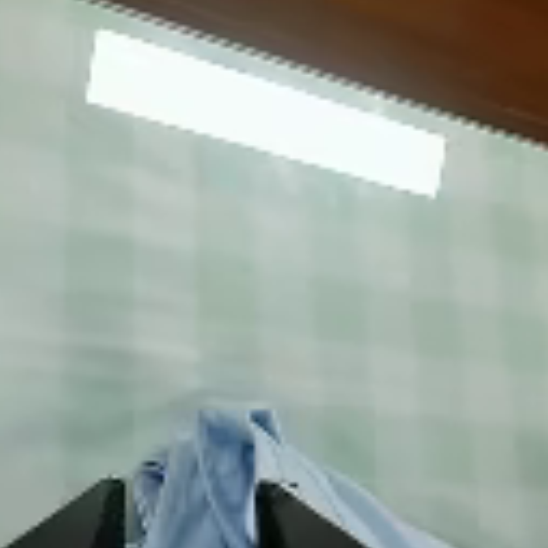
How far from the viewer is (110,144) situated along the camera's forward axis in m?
0.557

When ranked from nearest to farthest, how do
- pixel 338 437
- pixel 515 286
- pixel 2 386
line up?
pixel 2 386 → pixel 338 437 → pixel 515 286

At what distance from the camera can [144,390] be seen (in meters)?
0.520

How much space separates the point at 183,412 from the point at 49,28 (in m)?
0.218

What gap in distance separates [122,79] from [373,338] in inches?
8.19

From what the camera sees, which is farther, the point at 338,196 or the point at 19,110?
the point at 338,196

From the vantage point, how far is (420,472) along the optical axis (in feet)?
1.993

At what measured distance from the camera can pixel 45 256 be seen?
512 mm

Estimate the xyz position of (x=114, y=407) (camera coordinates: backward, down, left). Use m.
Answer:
(-0.507, 0.066, 0.079)

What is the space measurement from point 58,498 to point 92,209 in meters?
0.153

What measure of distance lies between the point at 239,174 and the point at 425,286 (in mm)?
143

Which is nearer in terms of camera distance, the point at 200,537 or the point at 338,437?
the point at 200,537

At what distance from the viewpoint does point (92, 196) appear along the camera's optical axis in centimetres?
54.0

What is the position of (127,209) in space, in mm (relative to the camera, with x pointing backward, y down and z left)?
(-550, -34, 78)

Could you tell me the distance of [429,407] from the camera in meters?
0.628

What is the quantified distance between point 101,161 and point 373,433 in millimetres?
217

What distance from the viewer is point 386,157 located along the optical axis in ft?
2.219

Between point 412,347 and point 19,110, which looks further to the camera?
point 412,347

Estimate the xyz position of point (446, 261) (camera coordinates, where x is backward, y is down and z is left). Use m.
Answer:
(-0.678, -0.008, -0.110)

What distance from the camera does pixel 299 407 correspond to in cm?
57.3

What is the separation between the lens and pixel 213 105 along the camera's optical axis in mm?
608

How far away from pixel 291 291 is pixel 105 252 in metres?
0.117

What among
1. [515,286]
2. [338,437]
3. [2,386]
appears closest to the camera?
[2,386]
